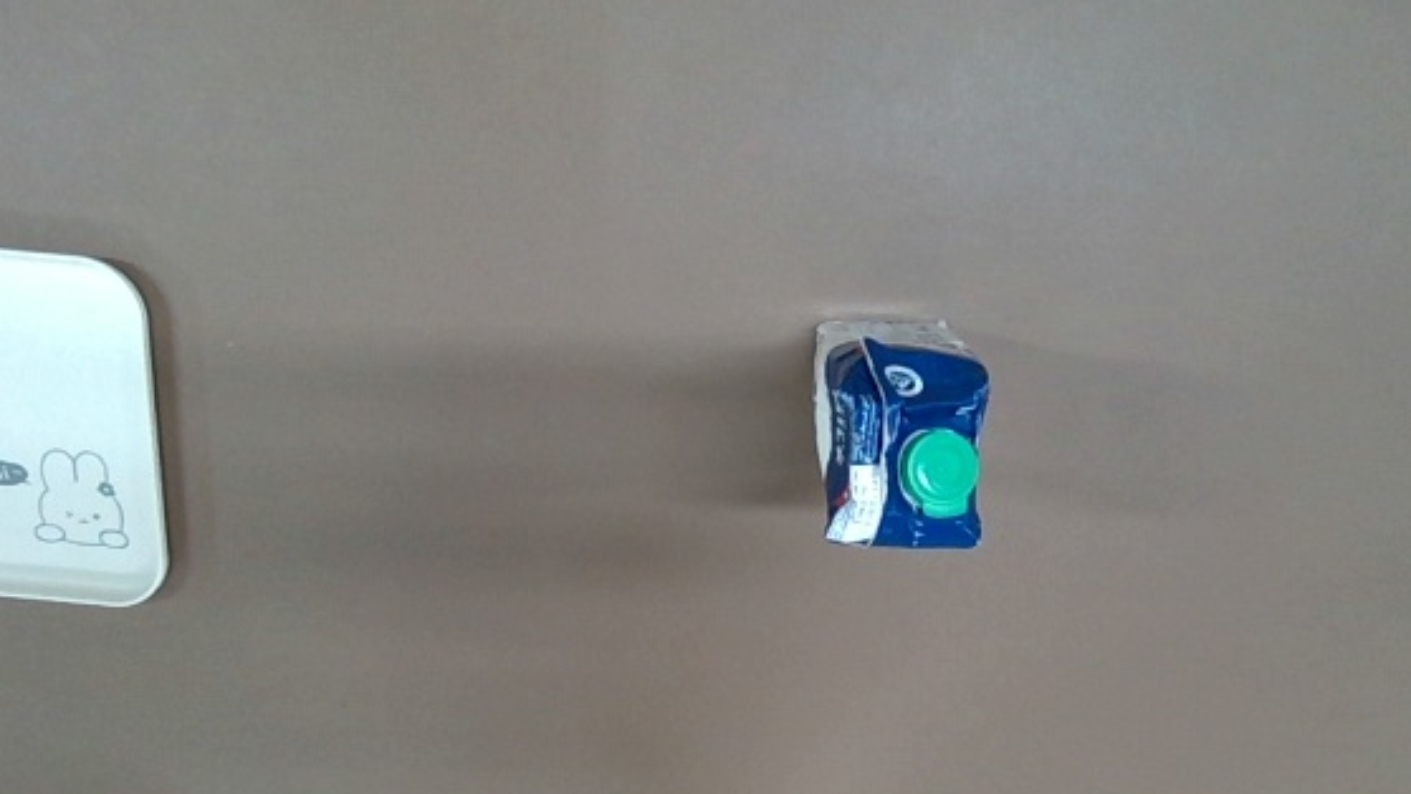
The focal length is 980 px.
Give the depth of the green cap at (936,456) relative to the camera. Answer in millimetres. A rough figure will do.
I'd estimate 397 mm.

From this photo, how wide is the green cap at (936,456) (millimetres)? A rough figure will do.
Just about 31 mm.

